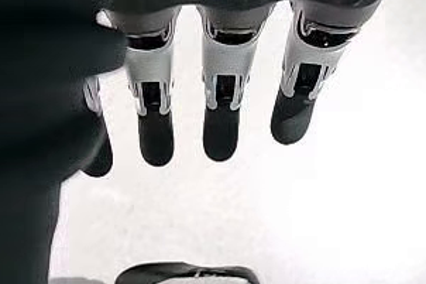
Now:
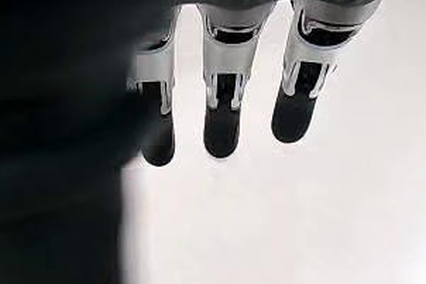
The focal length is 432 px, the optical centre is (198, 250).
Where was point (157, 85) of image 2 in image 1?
on the gripper
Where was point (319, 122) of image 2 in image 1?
out of view
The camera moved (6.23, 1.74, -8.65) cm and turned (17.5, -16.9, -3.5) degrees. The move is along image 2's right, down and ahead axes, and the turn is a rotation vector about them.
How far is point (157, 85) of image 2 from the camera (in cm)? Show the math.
In image 1: it moves with the camera, so can't triangulate
Depth by eye ~ 12.0 cm
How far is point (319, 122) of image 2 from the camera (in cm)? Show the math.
In image 1: out of view, so can't triangulate
Depth by eye ~ 78.1 cm
